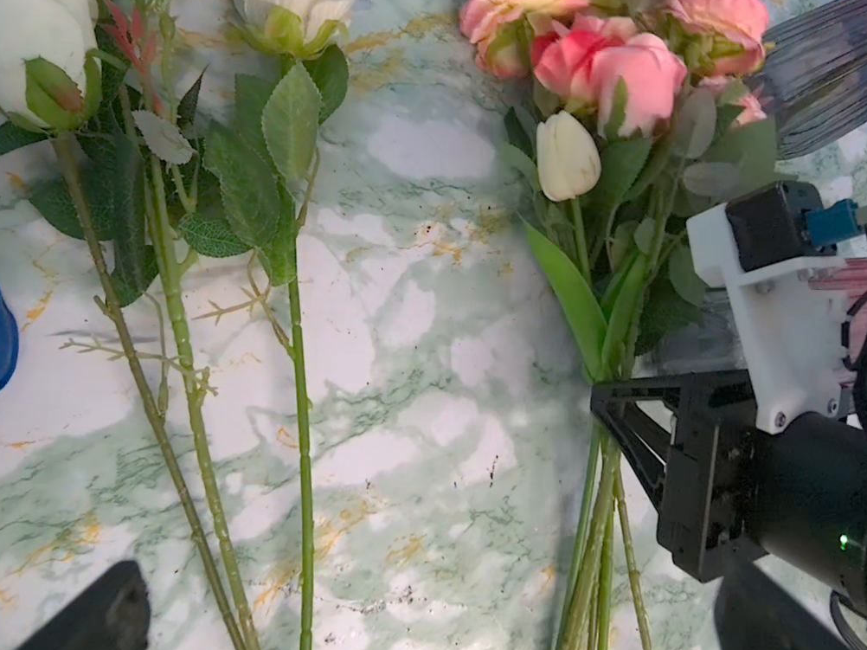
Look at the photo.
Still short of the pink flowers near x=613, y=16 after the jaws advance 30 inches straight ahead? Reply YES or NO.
NO

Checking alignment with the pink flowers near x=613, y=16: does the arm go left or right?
right

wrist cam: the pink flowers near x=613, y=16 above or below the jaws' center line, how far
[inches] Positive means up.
+2.1

